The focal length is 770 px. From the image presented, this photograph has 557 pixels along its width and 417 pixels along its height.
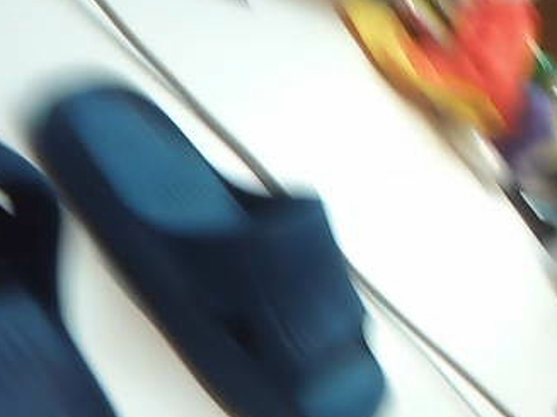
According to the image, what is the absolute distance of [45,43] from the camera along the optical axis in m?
0.528

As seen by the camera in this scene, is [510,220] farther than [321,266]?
Yes

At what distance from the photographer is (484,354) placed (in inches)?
25.22

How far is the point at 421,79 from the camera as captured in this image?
874 mm

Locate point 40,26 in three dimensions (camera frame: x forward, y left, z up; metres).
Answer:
(0.536, 0.155, 0.119)

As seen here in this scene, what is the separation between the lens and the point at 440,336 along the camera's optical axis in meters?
0.612

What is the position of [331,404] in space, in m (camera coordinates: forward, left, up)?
(0.425, -0.029, -0.108)

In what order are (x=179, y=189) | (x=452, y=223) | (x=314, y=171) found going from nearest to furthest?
(x=179, y=189), (x=314, y=171), (x=452, y=223)

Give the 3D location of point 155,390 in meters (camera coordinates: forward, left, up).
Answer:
(0.399, 0.061, -0.092)

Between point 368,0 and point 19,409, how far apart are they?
2.462ft

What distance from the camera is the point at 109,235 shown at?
0.431 metres

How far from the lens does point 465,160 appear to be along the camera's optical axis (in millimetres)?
894

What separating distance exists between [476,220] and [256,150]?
31.2 centimetres

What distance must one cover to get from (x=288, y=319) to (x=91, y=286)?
10.3cm

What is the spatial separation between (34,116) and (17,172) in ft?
0.480

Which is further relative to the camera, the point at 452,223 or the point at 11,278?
the point at 452,223

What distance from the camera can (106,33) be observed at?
0.582 m

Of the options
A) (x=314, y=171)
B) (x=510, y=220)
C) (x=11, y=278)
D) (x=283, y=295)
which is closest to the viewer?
(x=11, y=278)

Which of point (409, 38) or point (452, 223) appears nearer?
point (452, 223)

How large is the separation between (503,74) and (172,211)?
1.804ft

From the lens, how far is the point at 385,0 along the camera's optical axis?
952mm

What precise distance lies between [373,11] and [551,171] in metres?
0.291

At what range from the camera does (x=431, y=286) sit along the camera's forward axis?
0.656 metres
